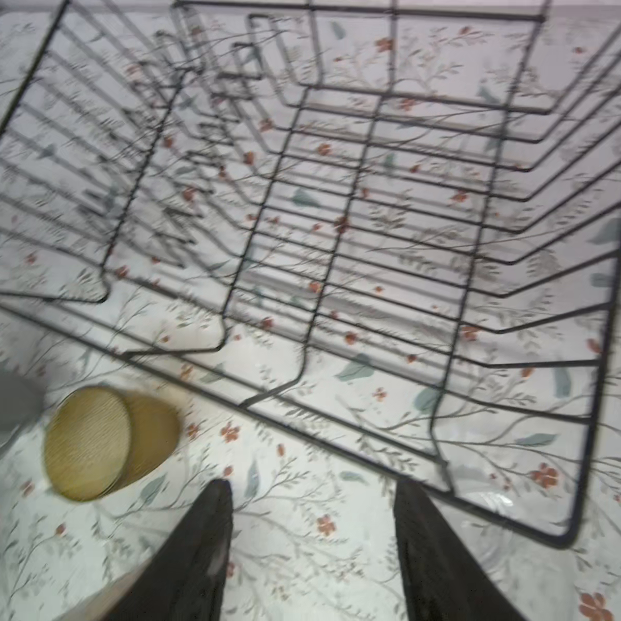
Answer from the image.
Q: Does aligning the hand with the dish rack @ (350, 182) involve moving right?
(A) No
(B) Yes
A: (B) Yes
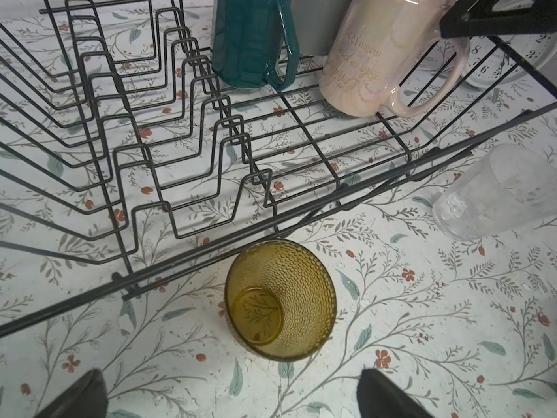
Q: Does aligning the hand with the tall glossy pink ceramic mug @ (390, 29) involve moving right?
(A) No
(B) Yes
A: (B) Yes
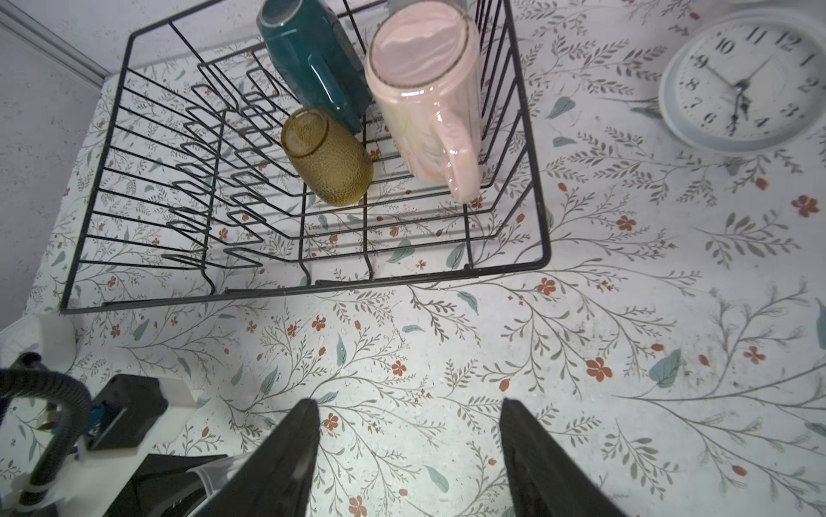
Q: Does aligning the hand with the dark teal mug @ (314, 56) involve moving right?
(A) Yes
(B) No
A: (B) No
